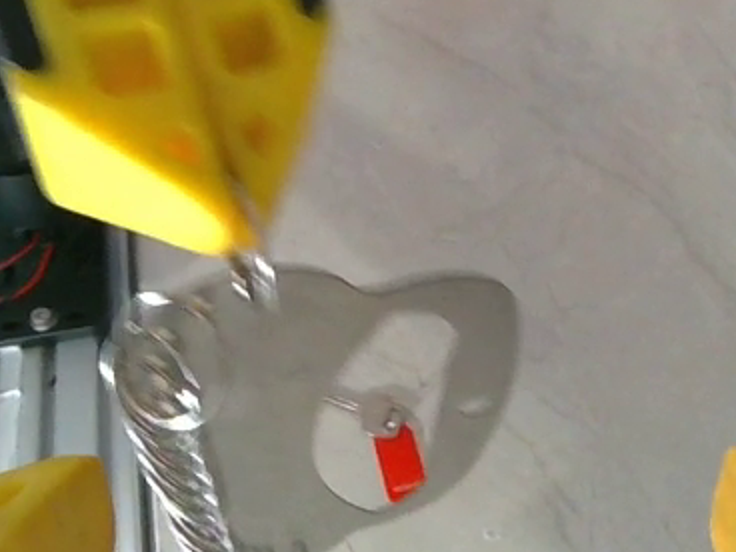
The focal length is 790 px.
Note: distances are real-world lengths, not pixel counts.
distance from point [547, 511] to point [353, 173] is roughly 251 millimeters
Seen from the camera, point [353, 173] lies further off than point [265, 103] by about 421 millimeters.
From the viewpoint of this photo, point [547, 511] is 418 millimeters away.
